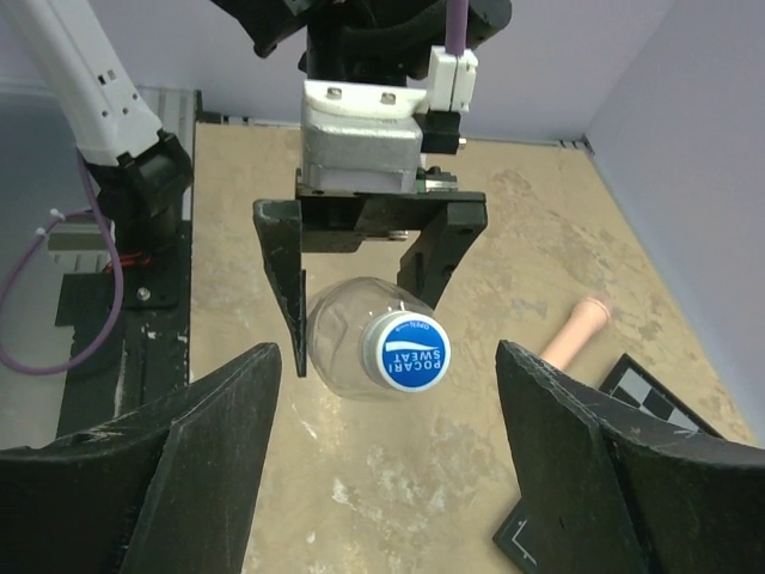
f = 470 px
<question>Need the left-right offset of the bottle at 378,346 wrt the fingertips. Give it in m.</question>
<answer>0.003 m to the left</answer>
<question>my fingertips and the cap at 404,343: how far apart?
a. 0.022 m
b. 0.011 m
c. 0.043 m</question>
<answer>a.</answer>
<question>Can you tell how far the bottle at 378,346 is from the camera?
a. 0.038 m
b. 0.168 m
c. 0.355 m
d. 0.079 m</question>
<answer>b.</answer>
